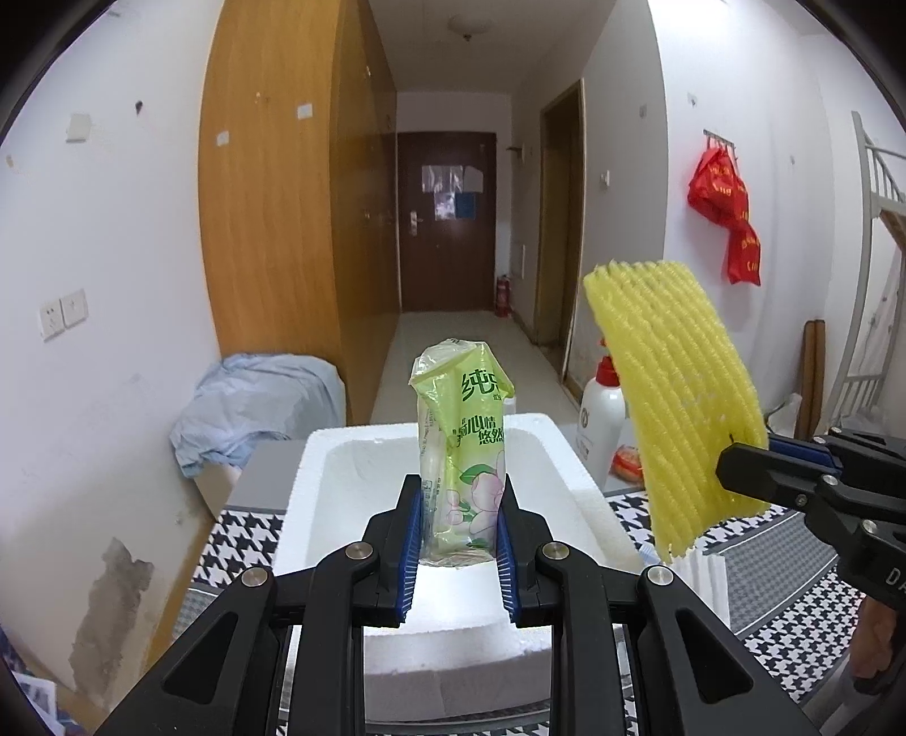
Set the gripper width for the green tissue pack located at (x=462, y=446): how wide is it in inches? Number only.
1.1
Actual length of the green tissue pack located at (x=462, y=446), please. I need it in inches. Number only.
3.0
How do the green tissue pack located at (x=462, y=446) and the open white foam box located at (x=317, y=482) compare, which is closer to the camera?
green tissue pack
